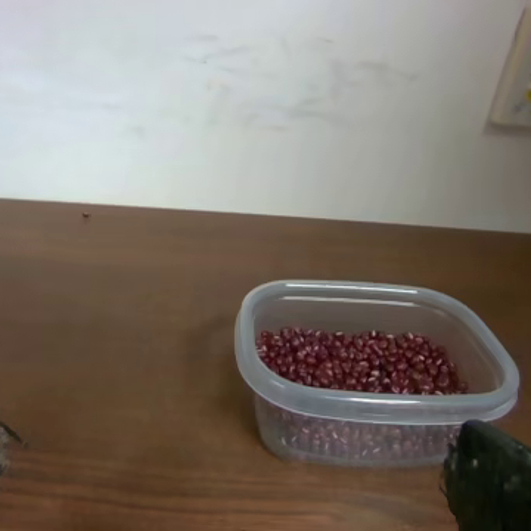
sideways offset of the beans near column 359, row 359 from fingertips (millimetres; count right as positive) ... +87
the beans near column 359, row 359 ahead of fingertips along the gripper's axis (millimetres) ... 194
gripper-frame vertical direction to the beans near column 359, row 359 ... down
